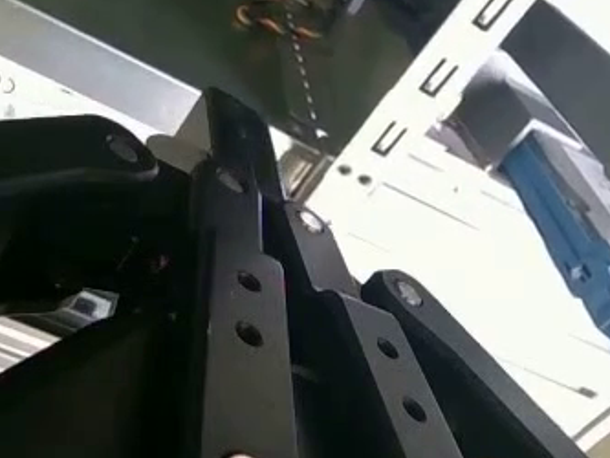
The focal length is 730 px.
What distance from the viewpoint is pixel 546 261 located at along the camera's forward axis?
47.9cm

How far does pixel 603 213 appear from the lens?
34.7 cm

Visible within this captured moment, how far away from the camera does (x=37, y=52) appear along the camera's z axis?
0.197m

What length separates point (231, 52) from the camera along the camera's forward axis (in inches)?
9.77

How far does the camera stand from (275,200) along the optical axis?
0.407ft

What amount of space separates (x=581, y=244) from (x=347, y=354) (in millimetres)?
249

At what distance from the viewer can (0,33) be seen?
0.630 ft

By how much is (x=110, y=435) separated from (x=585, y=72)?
29.3cm

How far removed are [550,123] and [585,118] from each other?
7.1 centimetres

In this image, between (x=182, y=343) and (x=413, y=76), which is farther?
(x=413, y=76)

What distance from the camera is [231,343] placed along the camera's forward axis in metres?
0.080

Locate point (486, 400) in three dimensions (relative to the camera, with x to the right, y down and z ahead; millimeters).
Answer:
(24, 22, 103)

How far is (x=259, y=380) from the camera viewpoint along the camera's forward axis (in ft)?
0.253

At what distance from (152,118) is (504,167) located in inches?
8.65

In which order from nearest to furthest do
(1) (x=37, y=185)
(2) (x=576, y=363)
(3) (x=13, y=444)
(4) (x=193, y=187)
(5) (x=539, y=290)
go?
(3) (x=13, y=444), (1) (x=37, y=185), (4) (x=193, y=187), (5) (x=539, y=290), (2) (x=576, y=363)

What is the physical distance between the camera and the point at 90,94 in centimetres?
20.7

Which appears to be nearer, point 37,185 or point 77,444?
point 77,444

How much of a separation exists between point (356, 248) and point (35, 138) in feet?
1.201

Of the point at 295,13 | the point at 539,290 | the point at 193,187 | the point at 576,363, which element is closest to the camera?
the point at 193,187

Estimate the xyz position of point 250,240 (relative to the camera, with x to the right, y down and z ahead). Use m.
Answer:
(-0.008, 0.002, 0.103)

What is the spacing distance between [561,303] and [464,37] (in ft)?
1.143

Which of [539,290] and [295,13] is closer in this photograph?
[295,13]

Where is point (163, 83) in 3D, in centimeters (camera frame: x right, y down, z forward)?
(-4.1, -4.3, 20.8)
